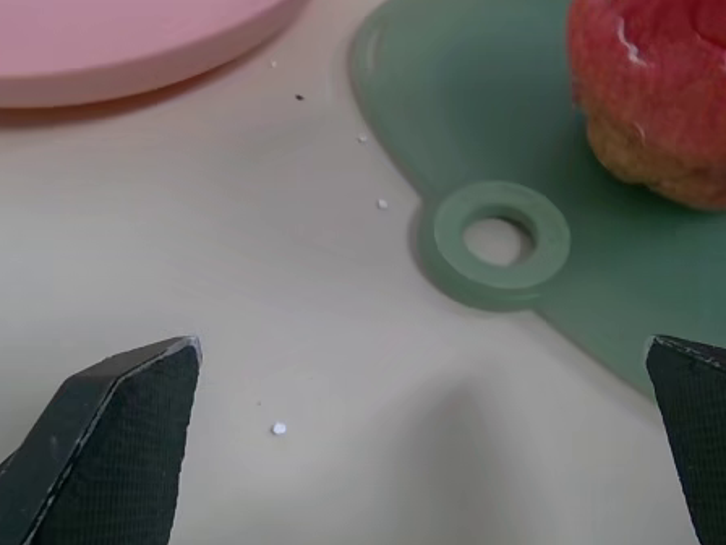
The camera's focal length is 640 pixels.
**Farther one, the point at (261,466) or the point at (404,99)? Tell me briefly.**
It would be the point at (404,99).

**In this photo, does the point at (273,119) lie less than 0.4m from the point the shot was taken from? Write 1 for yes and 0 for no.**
1

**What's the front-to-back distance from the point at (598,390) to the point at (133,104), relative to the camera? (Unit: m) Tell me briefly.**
Something like 0.052m.

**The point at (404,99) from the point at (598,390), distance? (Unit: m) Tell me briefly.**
It's about 0.103m.

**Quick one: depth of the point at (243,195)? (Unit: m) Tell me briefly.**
I'd say 0.171m.

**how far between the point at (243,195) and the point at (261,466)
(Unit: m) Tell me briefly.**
I get 0.075m.

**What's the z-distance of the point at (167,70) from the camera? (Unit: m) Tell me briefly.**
Around 0.182m.

